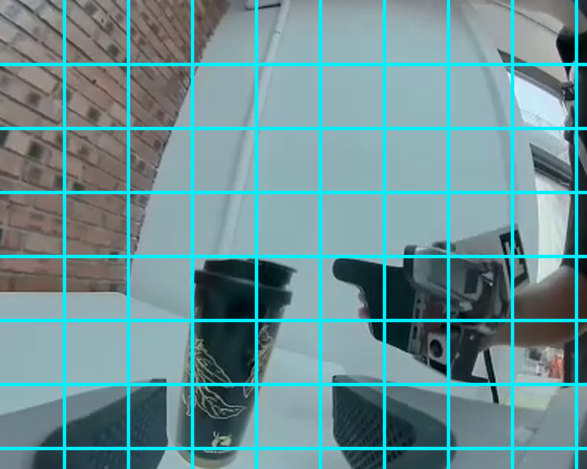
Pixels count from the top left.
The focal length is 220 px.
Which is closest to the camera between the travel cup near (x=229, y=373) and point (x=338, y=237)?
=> The travel cup near (x=229, y=373).
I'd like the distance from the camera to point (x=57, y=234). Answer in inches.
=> 16.2 in.
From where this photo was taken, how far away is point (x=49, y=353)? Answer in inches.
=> 6.6 in.
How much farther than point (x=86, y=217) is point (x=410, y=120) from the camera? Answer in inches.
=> 7.8 in.
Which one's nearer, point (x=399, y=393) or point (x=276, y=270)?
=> Point (x=399, y=393).
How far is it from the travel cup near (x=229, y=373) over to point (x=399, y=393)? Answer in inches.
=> 4.8 in.
